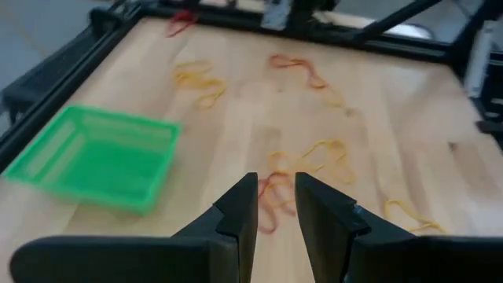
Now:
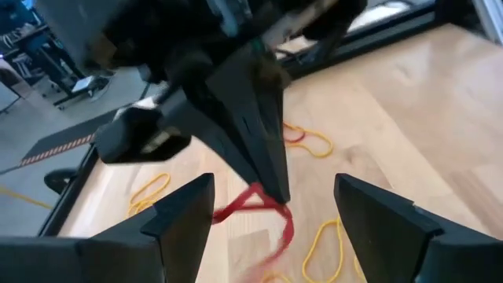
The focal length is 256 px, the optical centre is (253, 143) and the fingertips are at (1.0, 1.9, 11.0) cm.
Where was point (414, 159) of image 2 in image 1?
[387, 133]
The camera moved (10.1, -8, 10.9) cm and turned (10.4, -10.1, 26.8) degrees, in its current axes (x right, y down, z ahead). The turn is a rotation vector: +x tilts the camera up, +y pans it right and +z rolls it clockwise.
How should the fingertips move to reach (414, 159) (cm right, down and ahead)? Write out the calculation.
Match in image 1: (387, 133)
Lens distortion: small
Corrected for the turn = (387, 133) rotated by (-10.4, 10.1, -26.8) degrees = (436, 103)
Disparity in y = 103 - 159 = -56 px
Pixels from centre = 103 - 143 = -40 px
Depth = (focal length · move down - pixels from centre · move ahead) / disparity = (256 · (-8) - (-40) · 10.9) / (-56) = (-2048 - (-436)) / (-56) = -1612 / (-56) = 28.8 cm
Right of the camera ≈ 18.3 cm
Down from the camera ≈ 1.7 cm
From the fingertips = (right, down, depth) - fingertips = (18.3, 1.7, 28.8) - (1.0, 1.9, 11.0) = (17.3, -0.2, 17.8) cm
If I closed now, would that point be between the fingertips? no
